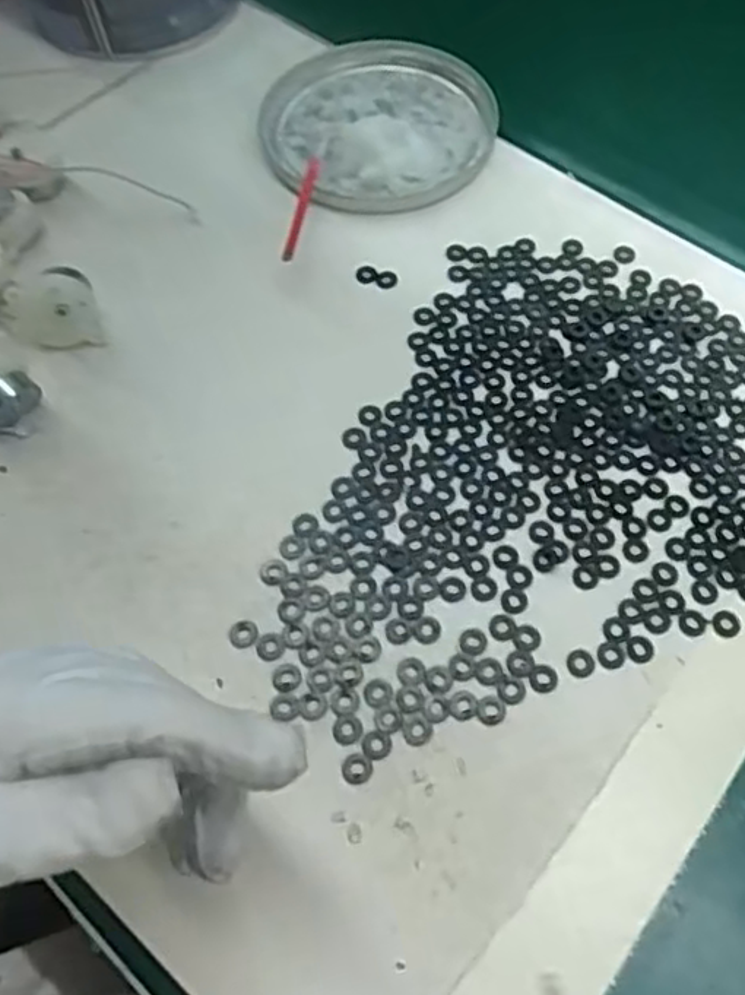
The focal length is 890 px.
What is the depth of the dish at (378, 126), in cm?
50.5
